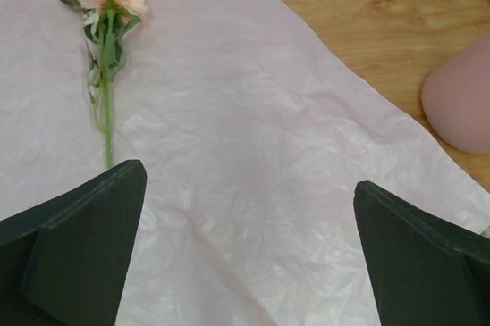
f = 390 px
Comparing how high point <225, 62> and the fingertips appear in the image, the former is higher.
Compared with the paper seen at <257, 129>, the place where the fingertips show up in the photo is lower.
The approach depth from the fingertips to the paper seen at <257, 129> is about 20 cm.
